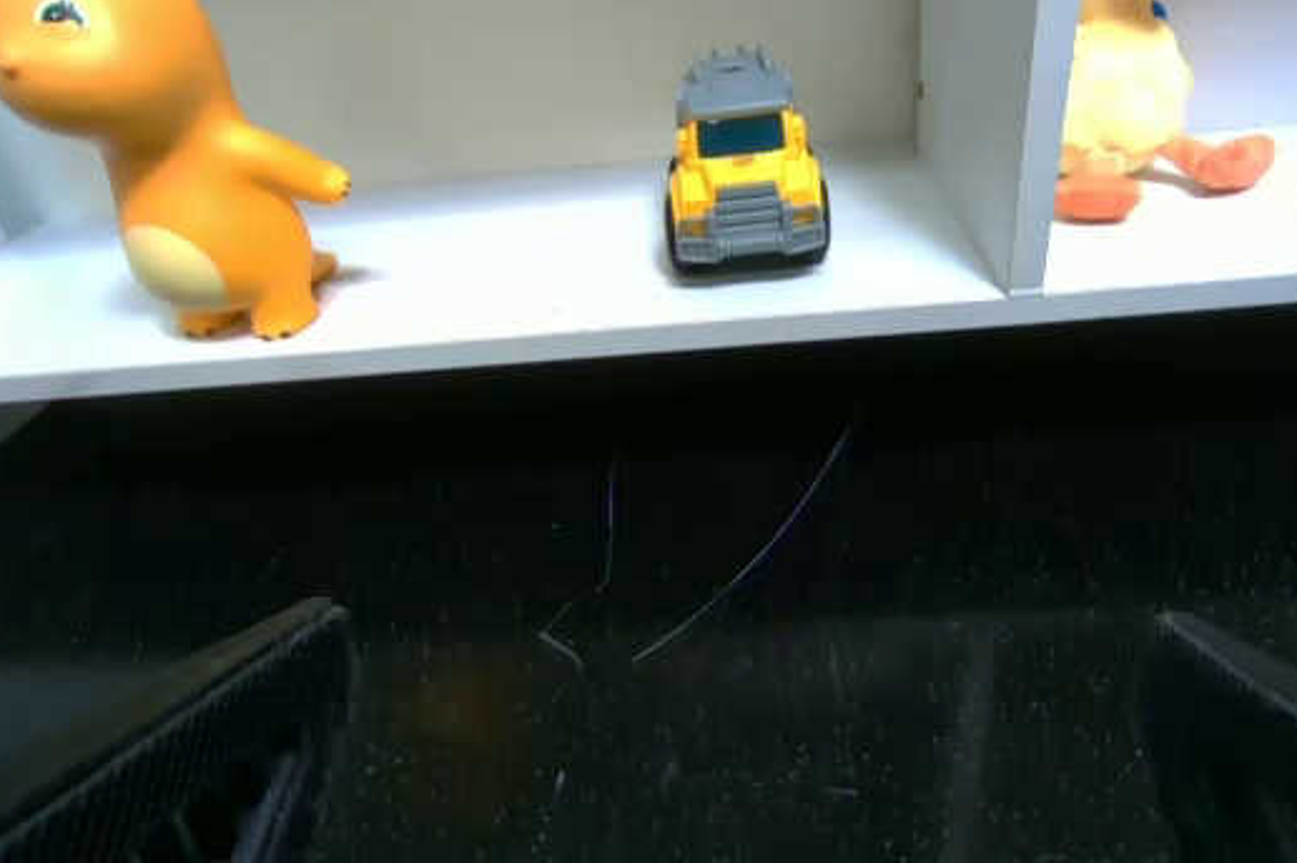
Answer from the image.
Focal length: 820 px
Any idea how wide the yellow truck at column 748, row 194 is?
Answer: 2.1 in.
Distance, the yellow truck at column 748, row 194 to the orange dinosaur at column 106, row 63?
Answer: 8.4 in.
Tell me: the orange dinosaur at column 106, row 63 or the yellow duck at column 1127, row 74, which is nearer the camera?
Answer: The orange dinosaur.
